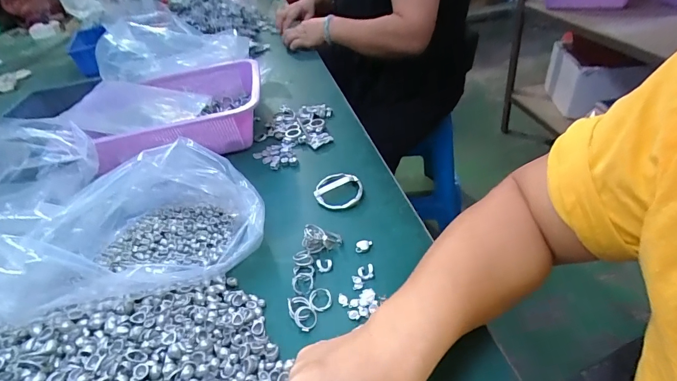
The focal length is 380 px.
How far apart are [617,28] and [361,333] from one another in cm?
105.1

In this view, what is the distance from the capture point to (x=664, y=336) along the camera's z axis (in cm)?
19.8

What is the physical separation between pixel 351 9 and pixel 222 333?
26.68 inches

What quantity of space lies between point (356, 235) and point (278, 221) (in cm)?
10.3

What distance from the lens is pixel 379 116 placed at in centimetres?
82.8

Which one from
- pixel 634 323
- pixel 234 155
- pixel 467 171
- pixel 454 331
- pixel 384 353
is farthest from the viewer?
pixel 467 171

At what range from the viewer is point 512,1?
1.743 metres

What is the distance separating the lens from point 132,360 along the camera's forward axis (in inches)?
11.36

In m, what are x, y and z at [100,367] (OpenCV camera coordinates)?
(-0.177, 0.132, 0.280)

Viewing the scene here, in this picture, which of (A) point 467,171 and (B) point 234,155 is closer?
(B) point 234,155

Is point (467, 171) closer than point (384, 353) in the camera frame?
No

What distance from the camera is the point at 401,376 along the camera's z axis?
22.9cm

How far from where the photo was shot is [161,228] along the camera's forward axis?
43.6 centimetres

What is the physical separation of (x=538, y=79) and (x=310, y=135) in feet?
4.713

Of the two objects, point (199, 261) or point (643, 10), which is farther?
point (643, 10)

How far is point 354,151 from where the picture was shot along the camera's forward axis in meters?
0.536

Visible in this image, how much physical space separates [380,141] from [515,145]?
0.869 metres

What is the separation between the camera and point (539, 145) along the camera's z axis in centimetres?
150.3

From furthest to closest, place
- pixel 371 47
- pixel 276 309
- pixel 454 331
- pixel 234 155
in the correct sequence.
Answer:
1. pixel 371 47
2. pixel 234 155
3. pixel 276 309
4. pixel 454 331

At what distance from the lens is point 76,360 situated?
11.23 inches

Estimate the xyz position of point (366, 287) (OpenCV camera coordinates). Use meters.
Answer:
(0.027, 0.092, 0.359)

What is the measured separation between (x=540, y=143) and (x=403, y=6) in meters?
1.083

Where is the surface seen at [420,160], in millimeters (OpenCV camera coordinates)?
(322, -119, 1479)
